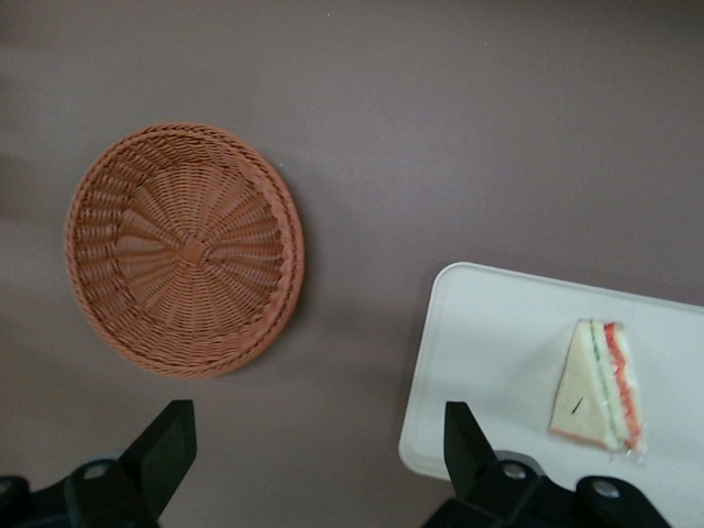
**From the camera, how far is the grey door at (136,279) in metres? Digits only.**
not visible

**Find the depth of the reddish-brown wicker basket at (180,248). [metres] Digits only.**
0.529

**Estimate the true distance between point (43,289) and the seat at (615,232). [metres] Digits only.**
no seat in this image

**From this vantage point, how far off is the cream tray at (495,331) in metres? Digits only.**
0.506

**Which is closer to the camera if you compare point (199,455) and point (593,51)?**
point (593,51)

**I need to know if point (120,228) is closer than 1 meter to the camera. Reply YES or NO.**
YES

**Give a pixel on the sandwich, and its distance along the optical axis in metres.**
(598,385), 0.496 meters

